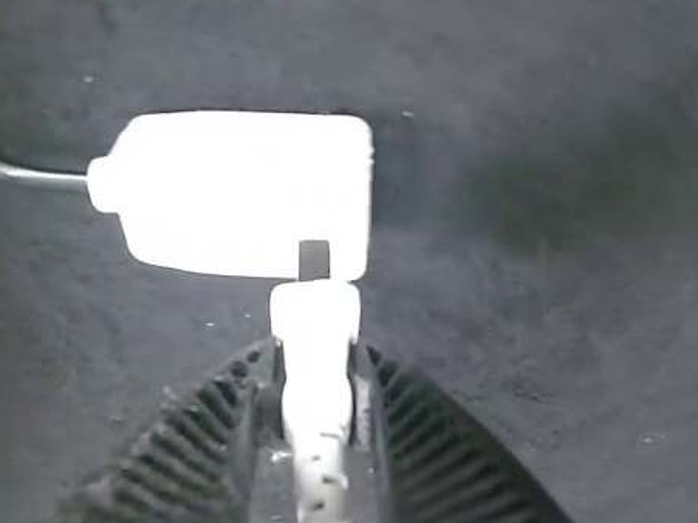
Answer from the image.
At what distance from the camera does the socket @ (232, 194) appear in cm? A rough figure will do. 14 centimeters from the camera.
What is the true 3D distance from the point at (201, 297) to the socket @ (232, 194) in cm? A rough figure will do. Roughly 5 centimeters in a straight line.
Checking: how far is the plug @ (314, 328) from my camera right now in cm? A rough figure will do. Close to 13 centimeters.
